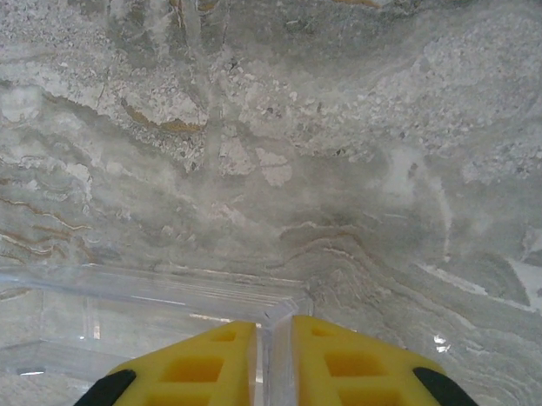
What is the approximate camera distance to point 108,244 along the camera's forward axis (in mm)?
155

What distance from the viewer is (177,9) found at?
0.434 feet

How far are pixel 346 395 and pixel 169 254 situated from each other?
0.354ft

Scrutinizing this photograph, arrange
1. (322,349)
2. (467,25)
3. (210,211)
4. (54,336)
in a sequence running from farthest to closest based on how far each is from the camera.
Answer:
(54,336)
(210,211)
(467,25)
(322,349)

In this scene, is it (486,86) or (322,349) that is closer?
(322,349)

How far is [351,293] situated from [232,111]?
0.277ft

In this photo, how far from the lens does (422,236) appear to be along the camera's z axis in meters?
0.122

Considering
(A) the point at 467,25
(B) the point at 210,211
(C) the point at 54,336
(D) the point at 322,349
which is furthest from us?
(C) the point at 54,336

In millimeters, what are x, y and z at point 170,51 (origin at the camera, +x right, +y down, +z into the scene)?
(-40, -61, 135)

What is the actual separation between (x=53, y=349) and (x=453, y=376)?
0.186m

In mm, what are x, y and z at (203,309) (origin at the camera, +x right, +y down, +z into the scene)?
(-29, 46, 145)

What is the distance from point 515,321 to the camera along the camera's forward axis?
11.9 cm

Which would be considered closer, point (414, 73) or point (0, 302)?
point (414, 73)

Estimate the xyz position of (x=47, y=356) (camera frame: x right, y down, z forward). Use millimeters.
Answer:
(-116, 80, 174)

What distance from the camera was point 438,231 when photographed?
12.1 cm

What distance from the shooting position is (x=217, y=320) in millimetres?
146

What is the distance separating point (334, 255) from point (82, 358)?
0.452 feet

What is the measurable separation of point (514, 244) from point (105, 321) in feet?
0.574

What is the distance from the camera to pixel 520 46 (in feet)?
0.352

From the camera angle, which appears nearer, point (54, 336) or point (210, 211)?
point (210, 211)

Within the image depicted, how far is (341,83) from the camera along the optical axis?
0.122 m

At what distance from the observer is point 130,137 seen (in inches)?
5.71

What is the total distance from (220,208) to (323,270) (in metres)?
0.048
